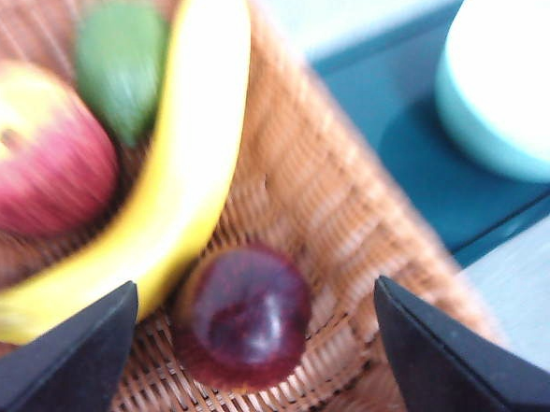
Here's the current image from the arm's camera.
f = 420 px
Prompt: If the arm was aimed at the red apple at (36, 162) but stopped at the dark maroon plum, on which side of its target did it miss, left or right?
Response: Right.

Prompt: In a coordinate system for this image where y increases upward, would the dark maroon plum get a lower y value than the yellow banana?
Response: Yes.

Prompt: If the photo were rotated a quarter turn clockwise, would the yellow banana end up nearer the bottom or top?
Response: Top.

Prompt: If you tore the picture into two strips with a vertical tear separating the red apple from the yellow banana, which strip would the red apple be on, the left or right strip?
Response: Left.

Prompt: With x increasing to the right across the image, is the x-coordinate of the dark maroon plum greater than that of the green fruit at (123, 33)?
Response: Yes.

